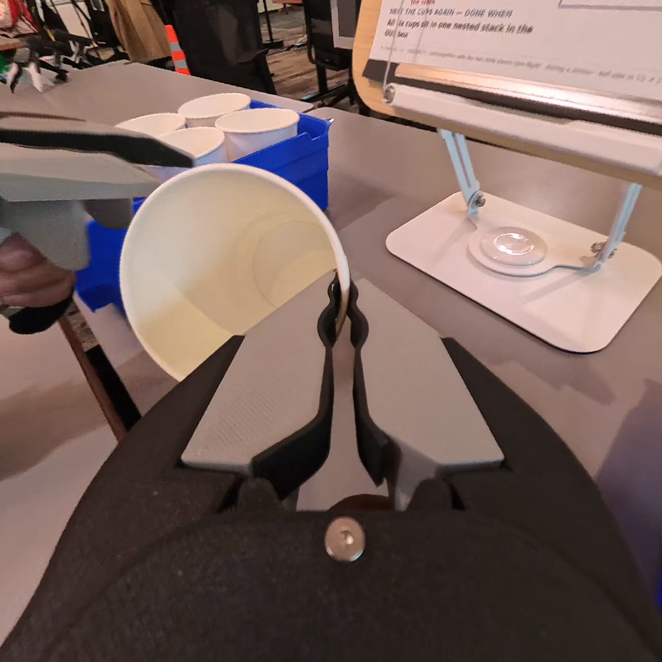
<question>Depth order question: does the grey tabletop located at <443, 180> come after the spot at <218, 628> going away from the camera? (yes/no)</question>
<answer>yes</answer>
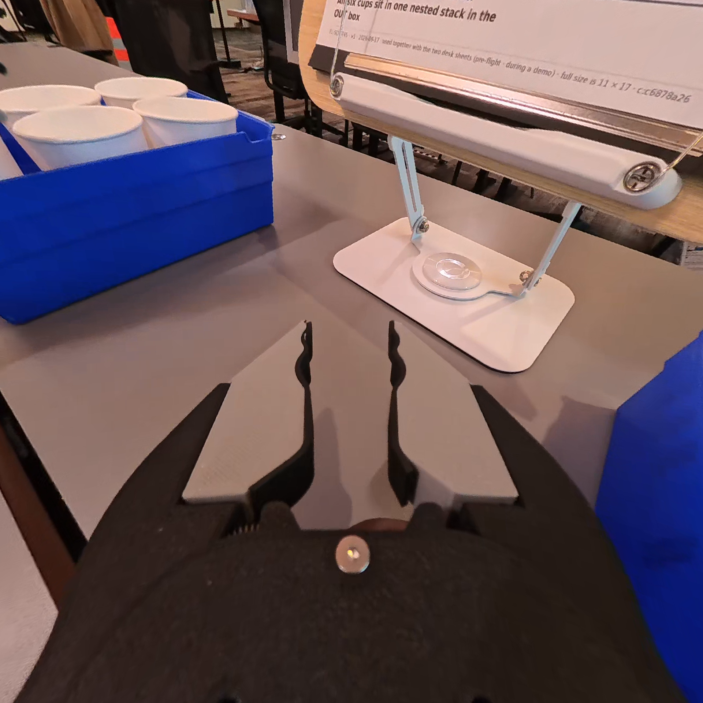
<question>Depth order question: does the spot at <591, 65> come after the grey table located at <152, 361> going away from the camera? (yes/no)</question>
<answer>no</answer>
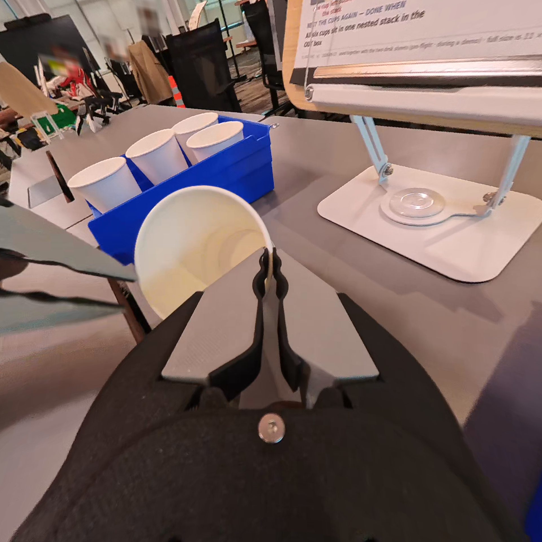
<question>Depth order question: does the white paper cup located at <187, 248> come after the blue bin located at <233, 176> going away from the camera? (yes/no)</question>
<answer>no</answer>
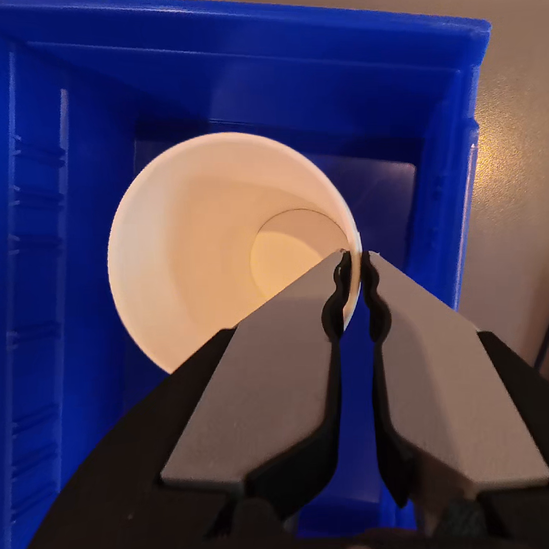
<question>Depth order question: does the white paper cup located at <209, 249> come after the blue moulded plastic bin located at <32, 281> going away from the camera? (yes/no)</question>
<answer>no</answer>
